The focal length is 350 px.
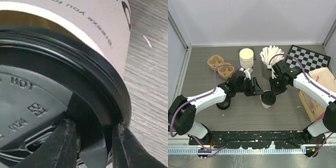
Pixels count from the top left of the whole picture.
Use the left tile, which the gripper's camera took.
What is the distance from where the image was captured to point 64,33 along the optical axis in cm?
14.0

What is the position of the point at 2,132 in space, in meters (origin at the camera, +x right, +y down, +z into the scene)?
(-0.036, 0.021, 0.156)

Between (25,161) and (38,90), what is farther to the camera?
(38,90)

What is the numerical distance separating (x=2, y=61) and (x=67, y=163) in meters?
0.05

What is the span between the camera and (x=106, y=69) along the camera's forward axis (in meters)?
0.14

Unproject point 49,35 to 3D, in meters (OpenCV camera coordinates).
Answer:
(-0.013, -0.018, 0.135)

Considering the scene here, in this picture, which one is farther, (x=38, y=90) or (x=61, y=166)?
(x=38, y=90)

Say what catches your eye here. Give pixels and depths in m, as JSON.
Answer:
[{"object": "black lid", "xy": [6, 103], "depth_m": 0.145}]

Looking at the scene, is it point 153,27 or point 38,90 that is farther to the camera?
point 153,27

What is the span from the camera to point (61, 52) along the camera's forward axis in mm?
133

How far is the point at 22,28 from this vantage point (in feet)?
0.45

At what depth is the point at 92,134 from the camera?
0.14m

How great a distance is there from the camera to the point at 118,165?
10.2 centimetres

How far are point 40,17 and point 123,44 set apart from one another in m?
0.06

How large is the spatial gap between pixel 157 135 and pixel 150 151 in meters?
0.02

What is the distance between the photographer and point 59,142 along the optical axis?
0.12 m

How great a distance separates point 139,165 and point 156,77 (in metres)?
0.17

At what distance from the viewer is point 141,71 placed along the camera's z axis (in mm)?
259
